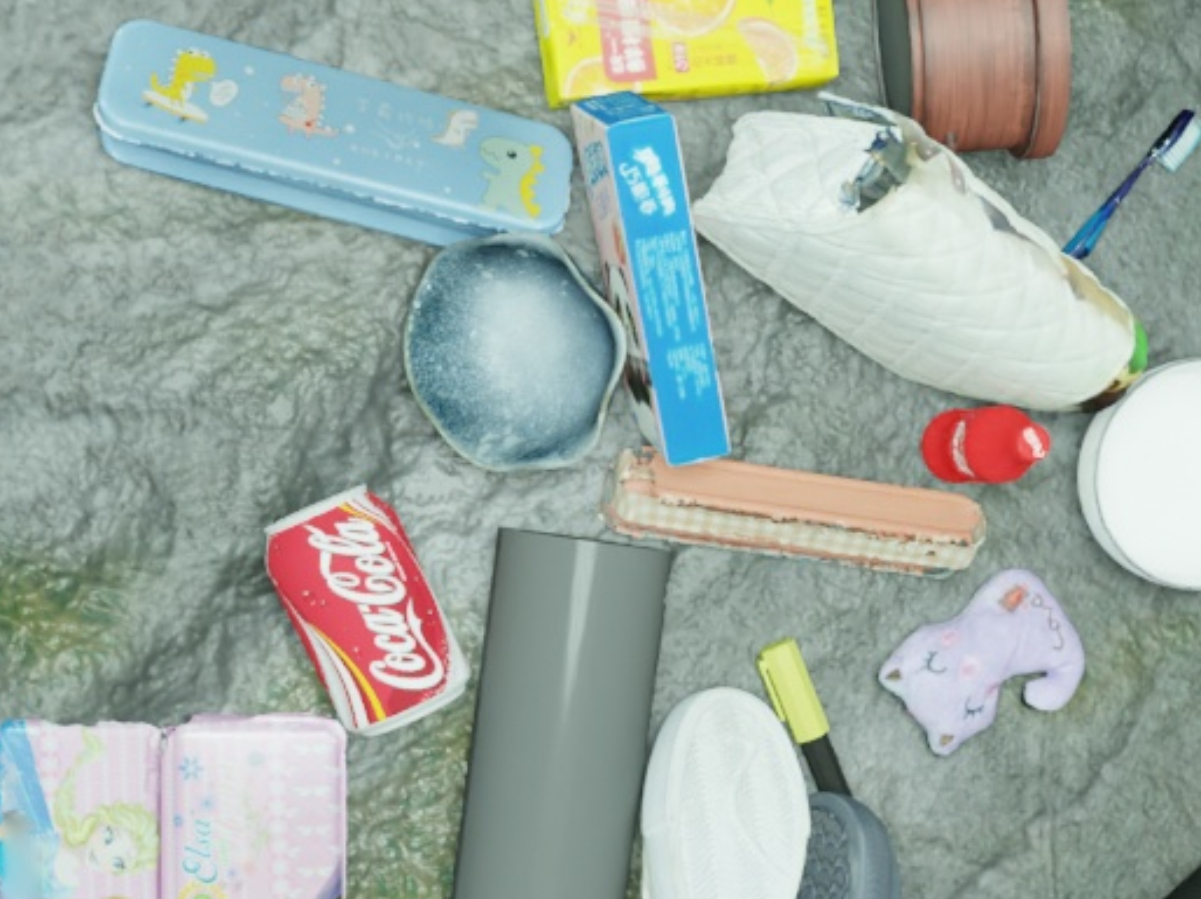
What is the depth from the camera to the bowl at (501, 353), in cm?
98.6
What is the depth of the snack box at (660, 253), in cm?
97.0
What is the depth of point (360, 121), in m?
0.930
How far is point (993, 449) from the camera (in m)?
1.004
